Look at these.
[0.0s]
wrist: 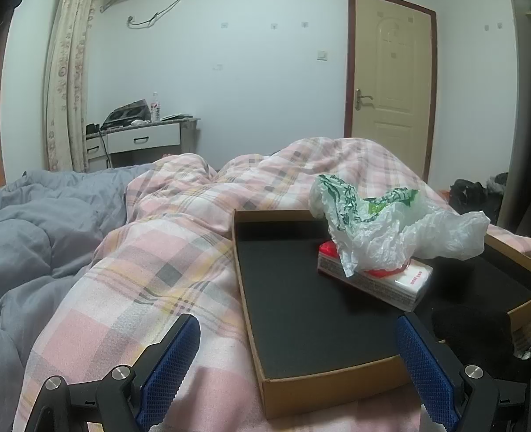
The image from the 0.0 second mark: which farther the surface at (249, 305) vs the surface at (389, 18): The surface at (389, 18)
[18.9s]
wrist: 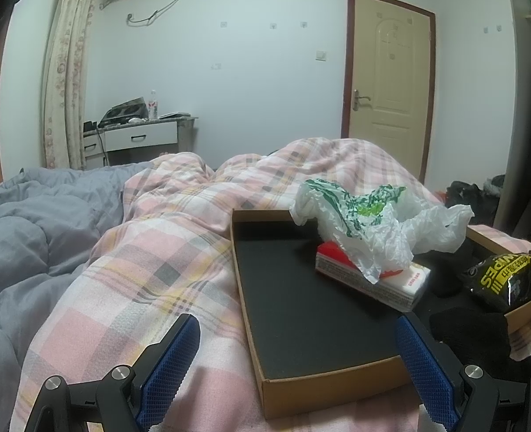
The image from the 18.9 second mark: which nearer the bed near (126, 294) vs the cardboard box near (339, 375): The cardboard box
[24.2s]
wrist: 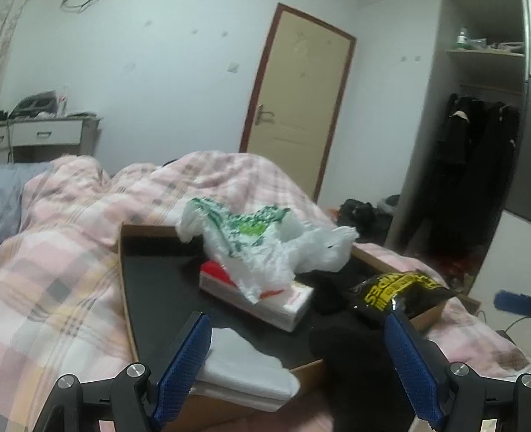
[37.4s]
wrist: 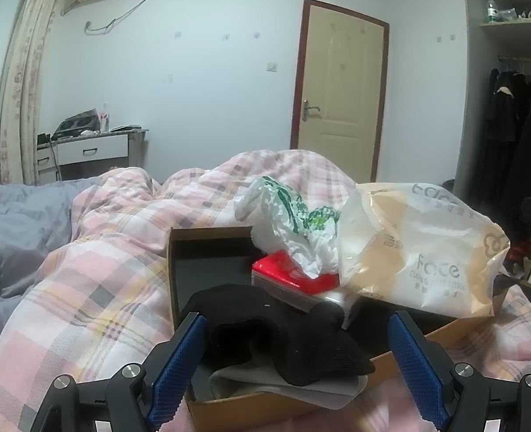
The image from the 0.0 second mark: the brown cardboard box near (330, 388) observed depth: 4 inches
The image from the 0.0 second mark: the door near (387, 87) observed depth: 78 inches
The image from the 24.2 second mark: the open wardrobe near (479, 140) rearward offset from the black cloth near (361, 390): 33 inches
